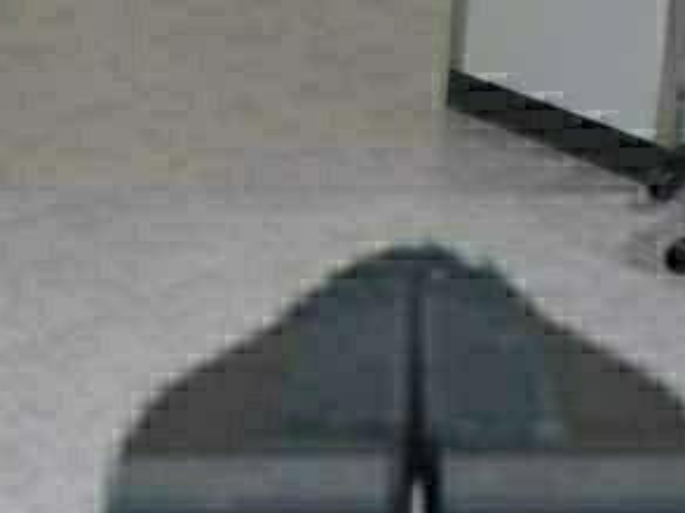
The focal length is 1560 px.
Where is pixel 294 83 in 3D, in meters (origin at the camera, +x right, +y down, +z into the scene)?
(-0.104, -0.381, 3.409)

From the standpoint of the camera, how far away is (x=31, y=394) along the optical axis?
2268 mm

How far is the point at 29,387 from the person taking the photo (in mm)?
2287

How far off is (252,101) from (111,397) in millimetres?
1178

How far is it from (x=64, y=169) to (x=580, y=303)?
1046 mm

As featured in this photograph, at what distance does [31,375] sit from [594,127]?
4.135ft

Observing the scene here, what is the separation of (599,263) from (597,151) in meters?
0.44

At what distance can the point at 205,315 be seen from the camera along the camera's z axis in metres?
2.48

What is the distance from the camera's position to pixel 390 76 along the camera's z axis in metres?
3.47

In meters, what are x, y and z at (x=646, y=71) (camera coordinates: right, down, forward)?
(0.572, -0.350, 2.899)

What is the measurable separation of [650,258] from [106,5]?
1735 millimetres

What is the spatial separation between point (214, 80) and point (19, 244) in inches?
33.43

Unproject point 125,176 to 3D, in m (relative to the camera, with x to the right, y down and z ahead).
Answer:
(-0.405, -0.151, 2.948)

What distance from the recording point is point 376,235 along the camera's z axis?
2.73m

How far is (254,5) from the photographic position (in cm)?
388.8

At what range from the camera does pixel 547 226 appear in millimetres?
2788

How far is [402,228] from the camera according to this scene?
274.1cm

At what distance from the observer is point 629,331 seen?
8.029ft
